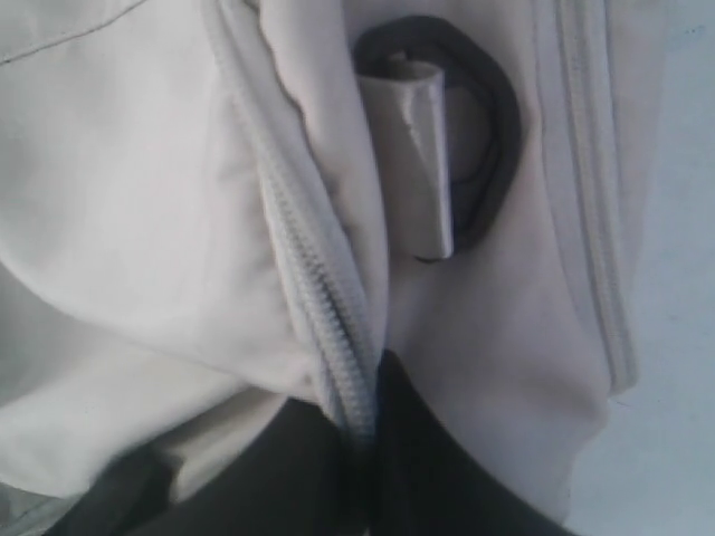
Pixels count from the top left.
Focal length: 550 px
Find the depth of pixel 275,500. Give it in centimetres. 6.5 cm
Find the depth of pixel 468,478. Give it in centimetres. 7.3 cm
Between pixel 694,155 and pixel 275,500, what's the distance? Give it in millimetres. 281 mm
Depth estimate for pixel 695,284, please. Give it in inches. 11.1 in
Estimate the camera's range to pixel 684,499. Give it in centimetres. 30.3 cm
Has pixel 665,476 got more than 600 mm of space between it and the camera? Nope
